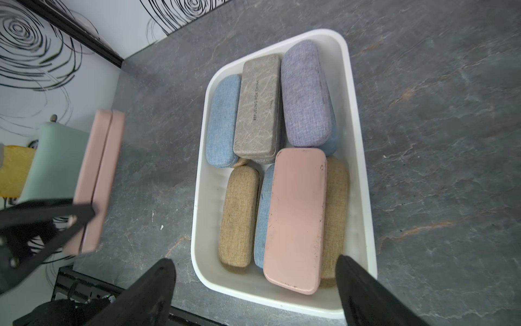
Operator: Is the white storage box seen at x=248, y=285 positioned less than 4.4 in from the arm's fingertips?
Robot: no
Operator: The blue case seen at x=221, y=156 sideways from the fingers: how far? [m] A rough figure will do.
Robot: left 0.06 m
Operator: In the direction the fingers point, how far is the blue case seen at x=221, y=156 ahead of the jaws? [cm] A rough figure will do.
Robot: 21 cm
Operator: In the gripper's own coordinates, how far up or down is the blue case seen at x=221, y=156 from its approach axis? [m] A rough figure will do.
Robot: down 0.04 m
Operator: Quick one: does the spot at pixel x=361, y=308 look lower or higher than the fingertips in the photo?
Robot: lower
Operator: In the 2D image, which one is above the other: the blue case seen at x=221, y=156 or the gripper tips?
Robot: the blue case seen at x=221, y=156
